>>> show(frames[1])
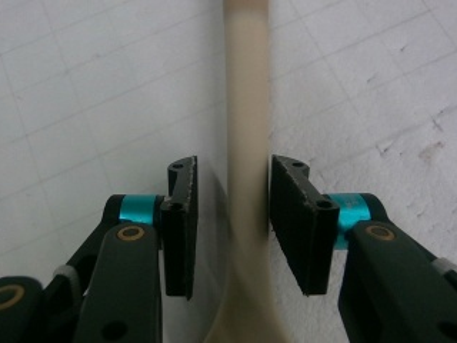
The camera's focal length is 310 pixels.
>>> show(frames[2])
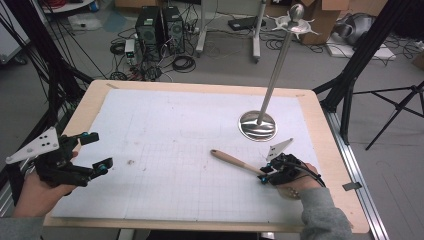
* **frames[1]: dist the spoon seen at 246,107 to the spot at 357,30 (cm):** 6.1
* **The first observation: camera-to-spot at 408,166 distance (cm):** 11.6
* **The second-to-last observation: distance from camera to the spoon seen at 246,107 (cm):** 10.3
